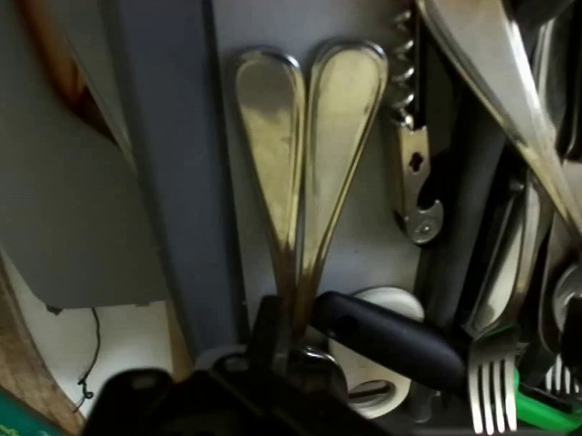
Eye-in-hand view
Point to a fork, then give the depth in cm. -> (492,397), 25 cm
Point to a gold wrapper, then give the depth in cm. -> Gold wrapper not found.
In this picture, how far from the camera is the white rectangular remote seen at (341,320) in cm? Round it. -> Not visible.
